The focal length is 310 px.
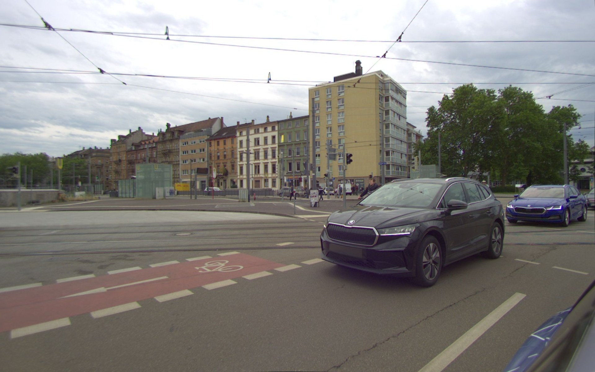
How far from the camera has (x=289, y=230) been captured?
33.4 ft

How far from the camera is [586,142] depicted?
2374 inches

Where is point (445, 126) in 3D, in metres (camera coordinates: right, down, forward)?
(29.63, -10.56, 59.87)

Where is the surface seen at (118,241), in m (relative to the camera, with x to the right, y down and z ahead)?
(-4.80, 1.55, 8.46)

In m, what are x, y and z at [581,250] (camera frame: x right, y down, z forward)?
(6.24, 1.43, 6.67)

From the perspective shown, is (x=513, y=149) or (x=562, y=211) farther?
(x=513, y=149)

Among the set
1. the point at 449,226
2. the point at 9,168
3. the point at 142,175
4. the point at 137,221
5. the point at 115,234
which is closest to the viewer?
the point at 449,226

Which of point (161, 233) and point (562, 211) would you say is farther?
point (562, 211)

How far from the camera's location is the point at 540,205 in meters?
10.8

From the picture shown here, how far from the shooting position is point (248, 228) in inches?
425

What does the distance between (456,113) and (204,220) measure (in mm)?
58845

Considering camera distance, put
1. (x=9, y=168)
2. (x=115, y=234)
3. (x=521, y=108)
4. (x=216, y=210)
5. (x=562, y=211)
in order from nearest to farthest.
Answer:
1. (x=115, y=234)
2. (x=562, y=211)
3. (x=216, y=210)
4. (x=9, y=168)
5. (x=521, y=108)

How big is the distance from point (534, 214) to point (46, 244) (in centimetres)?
1530

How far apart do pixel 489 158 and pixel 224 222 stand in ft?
226

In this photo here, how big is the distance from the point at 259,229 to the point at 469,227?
269 inches

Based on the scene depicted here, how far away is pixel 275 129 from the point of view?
74.5 meters

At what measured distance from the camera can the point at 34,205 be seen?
25.6 metres

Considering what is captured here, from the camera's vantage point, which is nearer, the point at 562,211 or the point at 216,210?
the point at 562,211

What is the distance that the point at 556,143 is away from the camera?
59.3 meters

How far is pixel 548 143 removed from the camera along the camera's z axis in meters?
53.7

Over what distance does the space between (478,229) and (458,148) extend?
6604 centimetres

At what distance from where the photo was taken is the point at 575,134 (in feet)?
183

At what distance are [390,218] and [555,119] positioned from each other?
6809cm
